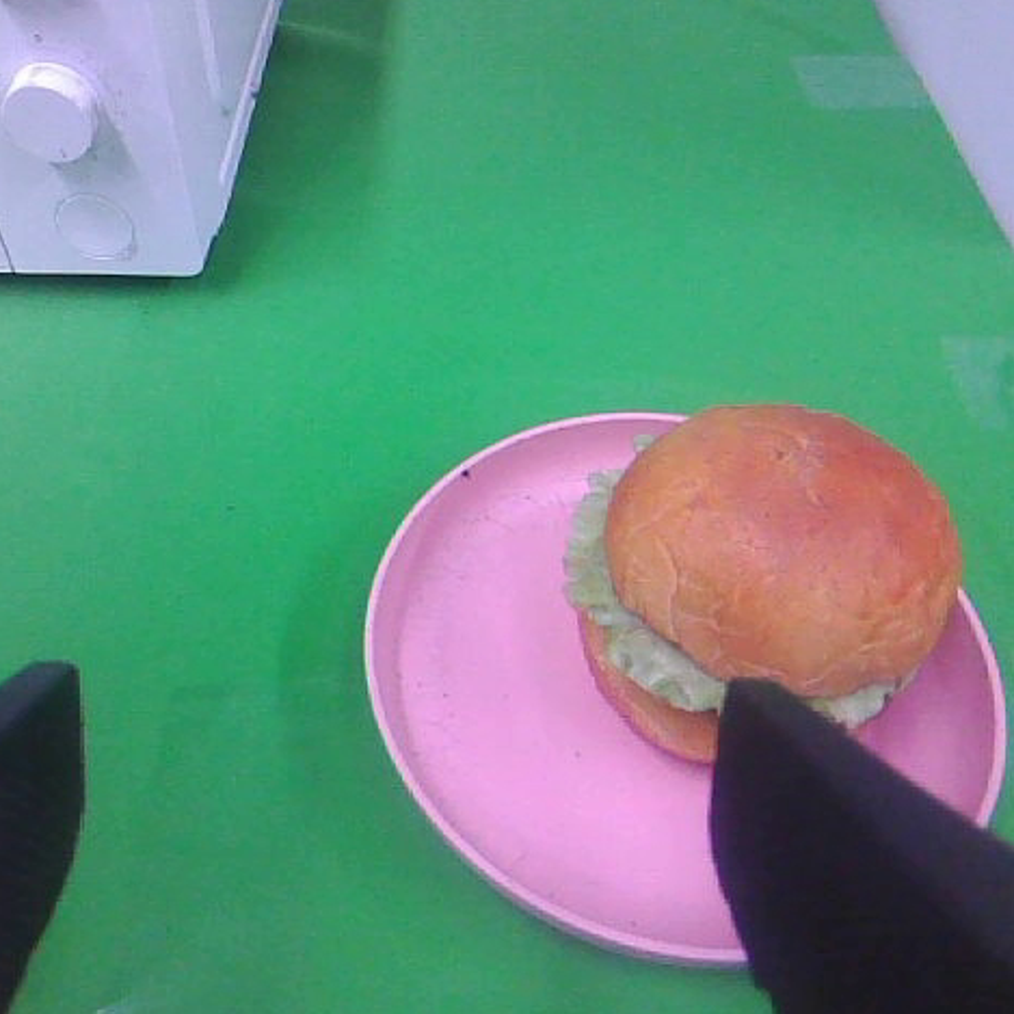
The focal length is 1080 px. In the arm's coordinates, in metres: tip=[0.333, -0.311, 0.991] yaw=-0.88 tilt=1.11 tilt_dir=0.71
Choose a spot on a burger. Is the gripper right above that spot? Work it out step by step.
Burger: pixel (766, 571)
Spot straight below the gripper: below the picture
Error right in the picture ≈ 0.095 m
Error up in the picture ≈ 0.132 m
Picture right, in the arm's axes = (cos(yaw), sin(yaw)) = (cos(-0.88), sin(-0.88)) = (0.637, -0.771)
Picture up, in the arm's axes = (-sin(yaw), cos(yaw)) = (0.771, 0.637)
Move = error right × picture right + error up × picture up = 0.095 × (0.637, -0.771) + 0.132 × (0.771, 0.637) = (0.162, 0.011) m
New position = tip + move = (0.333, -0.311) + (0.162, 0.011) = (0.495, -0.300) m
Distance to move = √(0.162² + 0.011²) = 0.162 m
Lined up (within 0.02 m)? 0.162 ≥ 0.02, so no
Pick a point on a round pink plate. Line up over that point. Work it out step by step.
Round pink plate: pixel (474, 723)
Spot straight below the gripper: below the picture
Error right in the picture ≈ 0.017 m
Error up in the picture ≈ 0.132 m
Picture right, in the arm's axes = (cos(yaw), sin(yaw)) = (cos(-0.88), sin(-0.88)) = (0.637, -0.771)
Picture up, in the arm's axes = (-sin(yaw), cos(yaw)) = (0.771, 0.637)
Move = error right × picture right + error up × picture up = 0.017 × (0.637, -0.771) + 0.132 × (0.771, 0.637) = (0.113, 0.071) m
New position = tip + move = (0.333, -0.311) + (0.113, 0.071) = (0.446, -0.240) m
Distance to move = √(0.113² + 0.071²) = 0.133 m
Lined up to begin with (within 0.02 m)? 0.133 ≥ 0.02, so no
